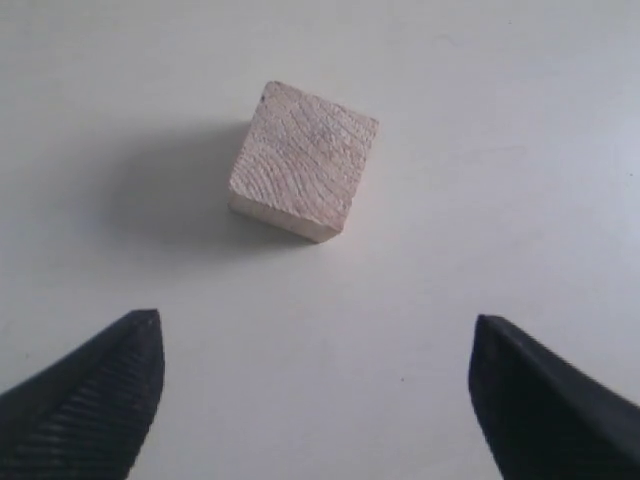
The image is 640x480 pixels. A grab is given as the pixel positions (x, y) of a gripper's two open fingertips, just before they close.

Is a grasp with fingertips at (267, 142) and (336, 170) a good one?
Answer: No

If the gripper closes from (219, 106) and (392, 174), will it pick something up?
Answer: Yes

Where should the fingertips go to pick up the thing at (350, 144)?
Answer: [[222, 144], [368, 198]]

